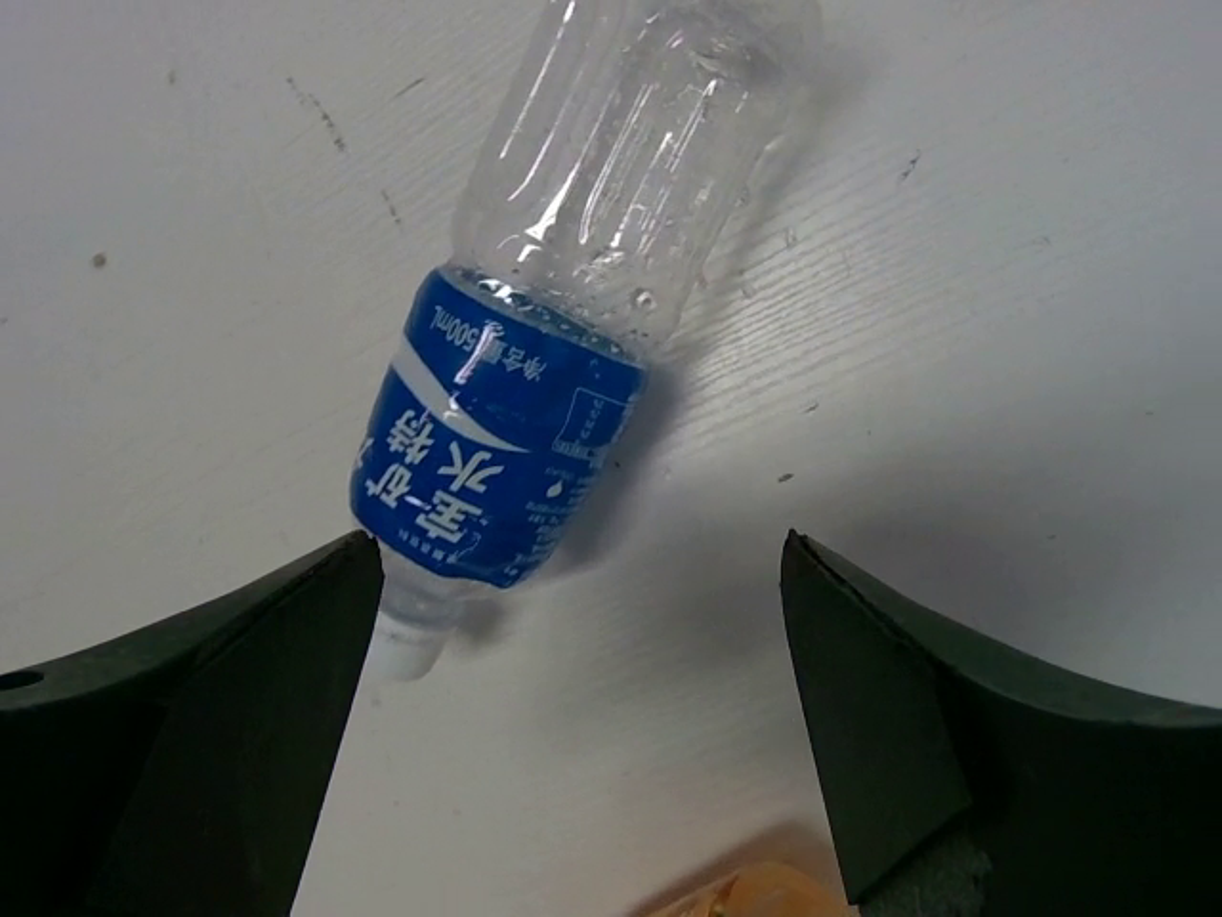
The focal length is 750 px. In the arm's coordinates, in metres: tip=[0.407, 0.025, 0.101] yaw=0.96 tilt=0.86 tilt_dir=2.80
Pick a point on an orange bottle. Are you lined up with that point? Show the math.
Orange bottle: at (766, 889)
Spot straight below the gripper: (673, 506)
Error right in the image ≈ 0.035 m
Error up in the image ≈ -0.097 m
Image right, in the arm's axes = (cos(yaw), sin(yaw)) = (cos(0.96), sin(0.96)) = (0.574, 0.819)
Image up, in the arm's axes = (-sin(yaw), cos(yaw)) = (-0.819, 0.574)
Move = error right · image right + error up · image up = 0.035 · (0.574, 0.819) + (-0.097) · (-0.819, 0.574) = (0.100, -0.027) m
Goal = tip + move = (0.407, 0.025) + (0.100, -0.027) = (0.507, -0.002) m
Distance to move = √(0.100² + (-0.027)²) = 0.104 m
Lined up (within 0.02 m)? 0.104 ≥ 0.02, so no
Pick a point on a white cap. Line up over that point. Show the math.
White cap: at (405, 650)
Spot straight below the gripper: (673, 506)
Error right in the image ≈ -0.068 m
Error up in the image ≈ -0.040 m
Image right, in the arm's axes = (cos(yaw), sin(yaw)) = (cos(0.96), sin(0.96)) = (0.574, 0.819)
Image up, in the arm's axes = (-sin(yaw), cos(yaw)) = (-0.819, 0.574)
Move = error right · image right + error up · image up = -0.068 · (0.574, 0.819) + (-0.040) · (-0.819, 0.574) = (-0.006, -0.079) m
Goal = tip + move = (0.407, 0.025) + (-0.006, -0.079) = (0.401, -0.054) m
Distance to move = √((-0.006)² + (-0.079)²) = 0.079 m
Lined up already (within 0.02 m)? 0.079 ≥ 0.02, so no
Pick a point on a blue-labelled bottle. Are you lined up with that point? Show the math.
Blue-labelled bottle: at (642, 109)
Spot straight below the gripper: (673, 506)
Error right in the image ≈ -0.009 m
Error up in the image ≈ 0.118 m
Image right, in the arm's axes = (cos(yaw), sin(yaw)) = (cos(0.96), sin(0.96)) = (0.574, 0.819)
Image up, in the arm's axes = (-sin(yaw), cos(yaw)) = (-0.819, 0.574)
Move = error right · image right + error up · image up = -0.009 · (0.574, 0.819) + 0.118 · (-0.819, 0.574) = (-0.102, 0.060) m
Goal = tip + move = (0.407, 0.025) + (-0.102, 0.060) = (0.305, 0.085) m
Distance to move = √((-0.102)² + 0.060²) = 0.118 m
Lined up (within 0.02 m)? 0.118 ≥ 0.02, so no
